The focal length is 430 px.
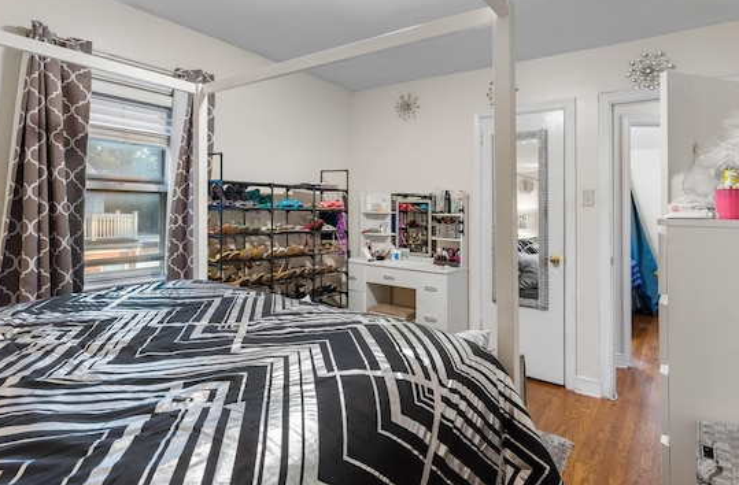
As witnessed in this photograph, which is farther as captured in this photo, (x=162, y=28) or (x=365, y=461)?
(x=162, y=28)

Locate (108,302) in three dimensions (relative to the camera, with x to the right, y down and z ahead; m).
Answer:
(-0.94, 0.21, 1.52)

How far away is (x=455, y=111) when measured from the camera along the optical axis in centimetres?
362

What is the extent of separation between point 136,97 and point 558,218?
2.99 m

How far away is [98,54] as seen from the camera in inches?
89.0

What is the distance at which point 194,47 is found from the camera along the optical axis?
2.72 m

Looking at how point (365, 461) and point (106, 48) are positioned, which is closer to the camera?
point (365, 461)

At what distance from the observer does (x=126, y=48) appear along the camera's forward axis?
2388 mm

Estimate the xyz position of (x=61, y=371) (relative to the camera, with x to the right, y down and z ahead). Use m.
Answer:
(-0.67, 0.28, 0.92)

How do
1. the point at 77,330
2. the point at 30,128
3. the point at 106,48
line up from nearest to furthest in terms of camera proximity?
the point at 77,330 → the point at 30,128 → the point at 106,48

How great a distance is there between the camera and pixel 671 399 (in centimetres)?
166

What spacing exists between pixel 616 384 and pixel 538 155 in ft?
5.92

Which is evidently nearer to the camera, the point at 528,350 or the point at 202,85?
the point at 202,85

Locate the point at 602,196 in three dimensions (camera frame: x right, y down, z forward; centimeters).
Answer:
(163, -33, 304)

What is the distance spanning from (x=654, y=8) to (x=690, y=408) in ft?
7.08

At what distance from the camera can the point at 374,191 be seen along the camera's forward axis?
412 centimetres

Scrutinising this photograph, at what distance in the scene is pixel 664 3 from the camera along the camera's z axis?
238 cm

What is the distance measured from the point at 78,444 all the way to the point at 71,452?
0.06 feet

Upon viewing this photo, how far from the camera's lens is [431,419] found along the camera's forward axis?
0.92 meters

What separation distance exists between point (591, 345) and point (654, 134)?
284cm

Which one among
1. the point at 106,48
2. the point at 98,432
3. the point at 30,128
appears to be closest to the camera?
the point at 98,432

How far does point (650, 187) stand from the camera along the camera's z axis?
5.19m

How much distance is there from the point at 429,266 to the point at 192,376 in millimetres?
2859
